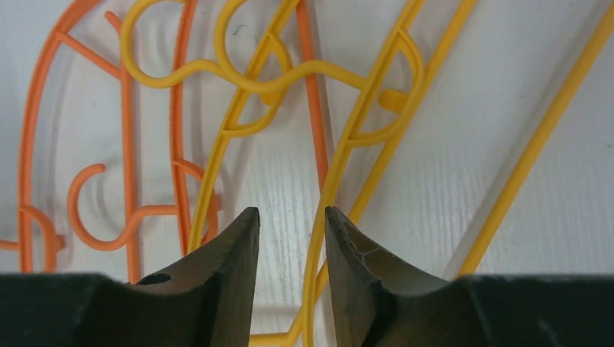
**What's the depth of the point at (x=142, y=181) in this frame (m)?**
0.239

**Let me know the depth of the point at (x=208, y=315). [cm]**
6.2

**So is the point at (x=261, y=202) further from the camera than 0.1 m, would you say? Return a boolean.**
True

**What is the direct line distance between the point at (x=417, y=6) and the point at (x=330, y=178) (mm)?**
105

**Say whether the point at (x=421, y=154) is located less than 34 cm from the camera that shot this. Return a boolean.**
True

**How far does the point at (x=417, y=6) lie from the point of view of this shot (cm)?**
18.9

